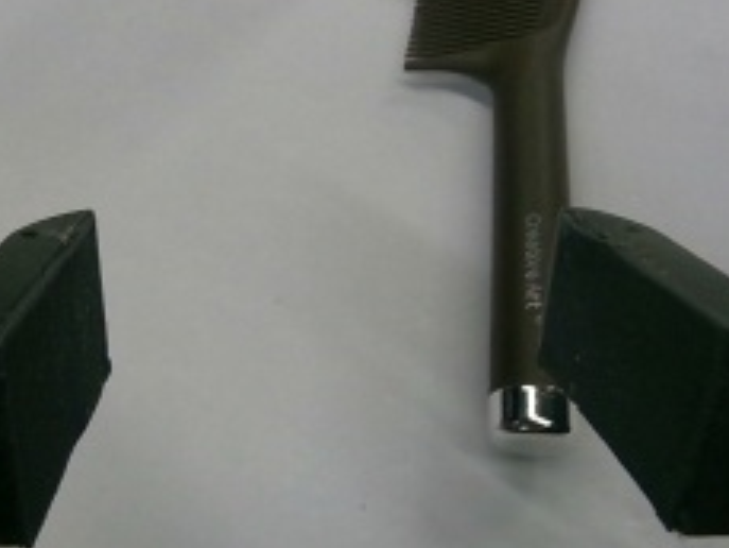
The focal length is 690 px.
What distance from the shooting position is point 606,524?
0.152 m

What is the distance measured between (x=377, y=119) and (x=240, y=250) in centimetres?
5.8

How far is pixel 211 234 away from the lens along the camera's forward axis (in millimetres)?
202

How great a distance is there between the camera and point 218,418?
0.577ft

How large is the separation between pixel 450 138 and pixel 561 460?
0.308 ft

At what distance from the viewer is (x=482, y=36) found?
209mm

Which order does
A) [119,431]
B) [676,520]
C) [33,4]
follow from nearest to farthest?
[676,520] < [119,431] < [33,4]

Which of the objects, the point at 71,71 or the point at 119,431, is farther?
the point at 71,71

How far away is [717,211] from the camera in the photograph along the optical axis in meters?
0.182

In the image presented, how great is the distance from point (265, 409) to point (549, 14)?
139 mm

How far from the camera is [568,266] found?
102mm

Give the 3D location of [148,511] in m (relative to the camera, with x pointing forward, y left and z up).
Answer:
(0.168, 0.054, -0.059)

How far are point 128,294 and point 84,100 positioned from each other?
85 millimetres

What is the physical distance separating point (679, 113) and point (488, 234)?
6.1cm

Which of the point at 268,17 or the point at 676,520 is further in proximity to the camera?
the point at 268,17

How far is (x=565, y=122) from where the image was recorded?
0.190 meters

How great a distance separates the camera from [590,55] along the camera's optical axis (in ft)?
0.687

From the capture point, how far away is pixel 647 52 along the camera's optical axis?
20.7 centimetres

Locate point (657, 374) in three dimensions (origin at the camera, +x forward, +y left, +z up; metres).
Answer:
(0.085, -0.034, -0.012)

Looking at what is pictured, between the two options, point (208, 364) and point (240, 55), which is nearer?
point (208, 364)

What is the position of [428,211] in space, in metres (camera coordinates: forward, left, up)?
(0.195, -0.017, 0.017)

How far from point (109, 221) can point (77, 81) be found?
0.067 m

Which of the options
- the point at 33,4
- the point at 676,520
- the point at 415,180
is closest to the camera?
the point at 676,520
